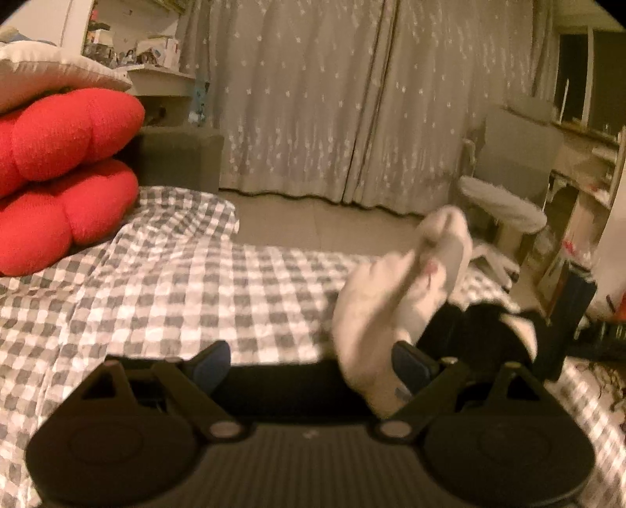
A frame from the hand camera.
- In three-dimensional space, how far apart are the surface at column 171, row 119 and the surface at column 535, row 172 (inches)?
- Straight line: 83.2 in.
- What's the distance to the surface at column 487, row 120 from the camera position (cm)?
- It's 129.2 cm away.
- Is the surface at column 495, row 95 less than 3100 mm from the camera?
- Yes
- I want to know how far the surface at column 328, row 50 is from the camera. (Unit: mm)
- The depth is 1342 mm.
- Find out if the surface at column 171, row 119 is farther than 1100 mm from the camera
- Yes
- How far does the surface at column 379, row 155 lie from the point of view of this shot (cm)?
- Around 167.5 cm.
